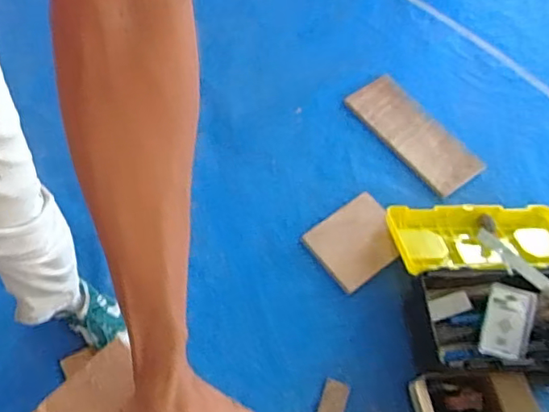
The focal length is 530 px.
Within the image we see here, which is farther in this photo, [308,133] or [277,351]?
[308,133]

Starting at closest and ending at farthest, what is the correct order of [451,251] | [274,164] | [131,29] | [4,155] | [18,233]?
[131,29]
[4,155]
[18,233]
[451,251]
[274,164]

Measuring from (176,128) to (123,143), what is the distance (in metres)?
0.032

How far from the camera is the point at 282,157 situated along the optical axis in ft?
4.815

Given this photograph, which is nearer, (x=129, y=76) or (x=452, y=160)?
(x=129, y=76)

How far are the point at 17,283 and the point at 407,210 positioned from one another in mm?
913

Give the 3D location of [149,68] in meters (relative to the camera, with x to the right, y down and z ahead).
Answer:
(-0.066, -0.073, 0.277)

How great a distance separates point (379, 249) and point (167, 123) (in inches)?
41.48

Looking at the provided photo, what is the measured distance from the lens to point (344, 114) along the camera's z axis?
1.556 m

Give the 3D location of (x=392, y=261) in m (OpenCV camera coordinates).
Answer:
(0.266, 0.127, 1.258)

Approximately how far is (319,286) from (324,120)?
509 millimetres

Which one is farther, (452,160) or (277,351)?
(452,160)

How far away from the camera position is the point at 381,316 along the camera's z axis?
4.052ft

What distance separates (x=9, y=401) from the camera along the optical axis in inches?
40.63

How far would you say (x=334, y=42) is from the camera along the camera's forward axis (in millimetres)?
1753

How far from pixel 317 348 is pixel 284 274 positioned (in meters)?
0.186

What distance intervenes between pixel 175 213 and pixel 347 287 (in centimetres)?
99.2

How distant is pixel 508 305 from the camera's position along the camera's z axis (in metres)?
1.199

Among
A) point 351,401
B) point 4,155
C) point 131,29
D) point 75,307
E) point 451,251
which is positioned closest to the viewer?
point 131,29

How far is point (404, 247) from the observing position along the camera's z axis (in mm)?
1261

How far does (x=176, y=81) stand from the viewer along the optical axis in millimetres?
289

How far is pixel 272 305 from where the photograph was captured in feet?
4.089

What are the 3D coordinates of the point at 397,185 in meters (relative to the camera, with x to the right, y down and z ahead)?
(0.314, -0.053, 1.426)
